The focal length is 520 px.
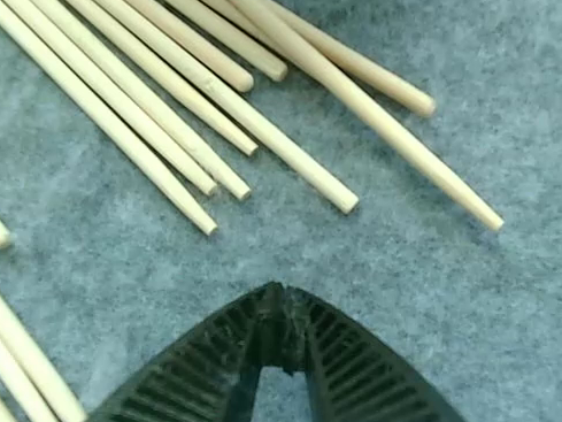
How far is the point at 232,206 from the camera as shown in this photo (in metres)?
0.146

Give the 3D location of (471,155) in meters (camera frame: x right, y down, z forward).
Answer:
(0.052, -0.015, 0.139)

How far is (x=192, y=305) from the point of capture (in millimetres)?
144

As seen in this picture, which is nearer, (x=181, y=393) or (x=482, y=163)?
(x=181, y=393)

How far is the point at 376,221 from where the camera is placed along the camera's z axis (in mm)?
140

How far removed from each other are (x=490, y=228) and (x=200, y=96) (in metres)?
0.088

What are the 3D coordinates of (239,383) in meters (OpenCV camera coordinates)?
(-0.007, 0.032, 0.096)

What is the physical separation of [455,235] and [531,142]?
3.3cm

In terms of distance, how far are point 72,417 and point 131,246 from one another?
0.046 m

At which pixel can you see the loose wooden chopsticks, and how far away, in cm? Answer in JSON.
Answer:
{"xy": [184, 96], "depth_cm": 15.0}

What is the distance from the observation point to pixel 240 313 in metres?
0.115

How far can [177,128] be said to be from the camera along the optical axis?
0.148 meters

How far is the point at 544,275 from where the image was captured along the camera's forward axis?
0.432ft

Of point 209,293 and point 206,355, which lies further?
point 209,293

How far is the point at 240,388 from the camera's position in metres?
0.097

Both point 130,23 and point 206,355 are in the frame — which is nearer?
point 206,355

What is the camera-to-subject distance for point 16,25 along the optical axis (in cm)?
16.0
